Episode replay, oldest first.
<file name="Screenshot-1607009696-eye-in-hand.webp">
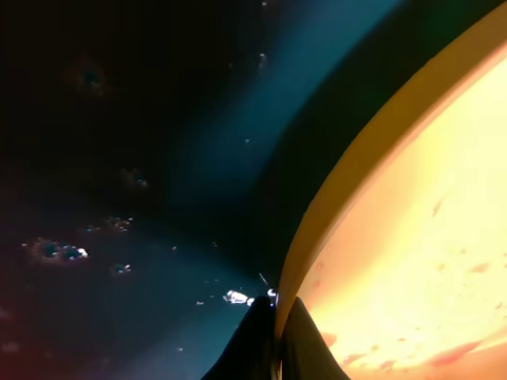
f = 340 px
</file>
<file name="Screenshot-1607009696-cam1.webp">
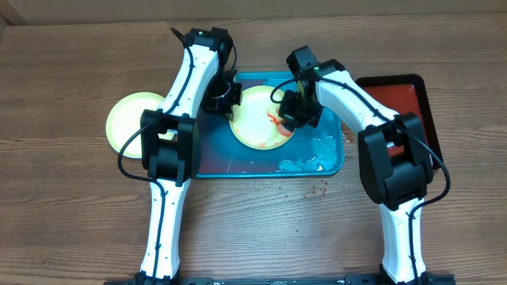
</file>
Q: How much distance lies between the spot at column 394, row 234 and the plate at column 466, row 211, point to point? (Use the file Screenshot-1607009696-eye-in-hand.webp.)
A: 1.0 in.
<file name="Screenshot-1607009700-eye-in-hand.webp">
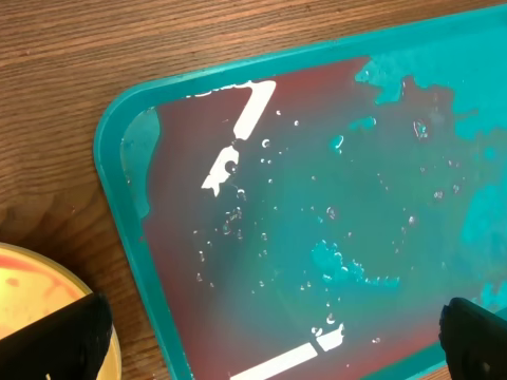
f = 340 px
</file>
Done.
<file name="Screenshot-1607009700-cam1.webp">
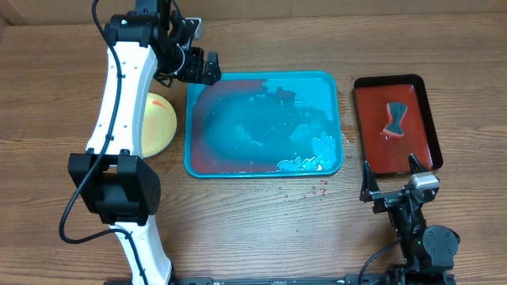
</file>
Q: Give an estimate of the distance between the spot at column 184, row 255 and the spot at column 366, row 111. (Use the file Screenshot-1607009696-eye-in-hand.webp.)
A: 2.3 in.
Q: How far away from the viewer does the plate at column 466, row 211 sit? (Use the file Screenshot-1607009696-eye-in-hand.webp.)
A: 3.9 in.
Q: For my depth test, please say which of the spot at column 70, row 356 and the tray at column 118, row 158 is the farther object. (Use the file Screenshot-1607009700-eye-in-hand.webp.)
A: The tray at column 118, row 158.
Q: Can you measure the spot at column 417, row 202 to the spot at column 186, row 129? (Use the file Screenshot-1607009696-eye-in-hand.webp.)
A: 2.5 in.
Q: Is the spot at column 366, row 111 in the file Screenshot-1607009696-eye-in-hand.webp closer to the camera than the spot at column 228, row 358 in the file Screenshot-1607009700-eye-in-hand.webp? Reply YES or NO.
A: YES.
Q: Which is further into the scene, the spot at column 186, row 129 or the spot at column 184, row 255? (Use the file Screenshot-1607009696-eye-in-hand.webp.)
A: The spot at column 184, row 255.
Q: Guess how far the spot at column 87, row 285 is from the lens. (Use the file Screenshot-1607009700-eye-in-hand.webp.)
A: 10.1 in.
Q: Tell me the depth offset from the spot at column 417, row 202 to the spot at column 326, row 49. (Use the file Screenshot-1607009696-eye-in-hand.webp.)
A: -1.0 in.
